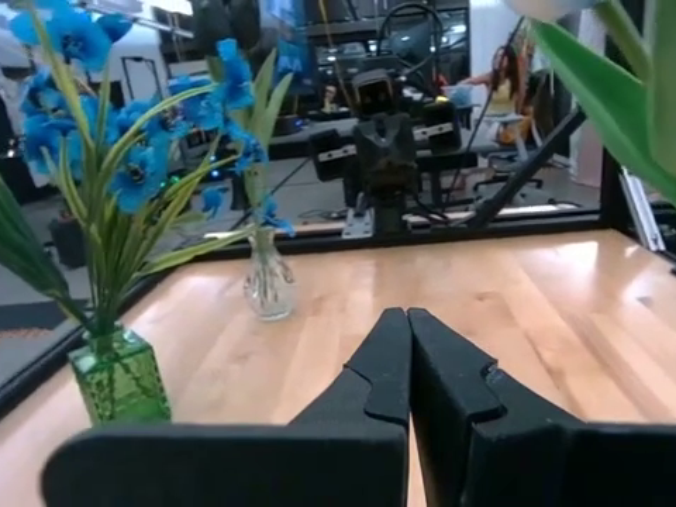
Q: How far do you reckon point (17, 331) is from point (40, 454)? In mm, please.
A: 2695 mm
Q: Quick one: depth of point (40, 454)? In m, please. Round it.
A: 0.39 m
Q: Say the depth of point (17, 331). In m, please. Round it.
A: 2.60 m
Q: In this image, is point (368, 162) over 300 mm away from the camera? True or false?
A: True
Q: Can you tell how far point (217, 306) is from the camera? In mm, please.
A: 639 mm
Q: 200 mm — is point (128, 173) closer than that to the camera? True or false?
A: False
